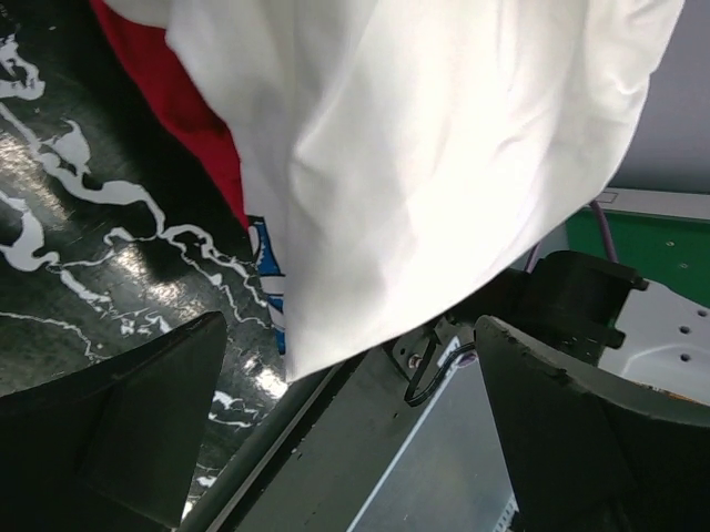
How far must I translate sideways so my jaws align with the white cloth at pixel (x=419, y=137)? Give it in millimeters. Right by 21 mm
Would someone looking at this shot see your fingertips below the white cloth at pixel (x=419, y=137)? Yes
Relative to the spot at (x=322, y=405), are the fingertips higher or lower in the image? Higher
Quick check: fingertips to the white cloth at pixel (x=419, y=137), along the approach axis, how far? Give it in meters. 0.036 m
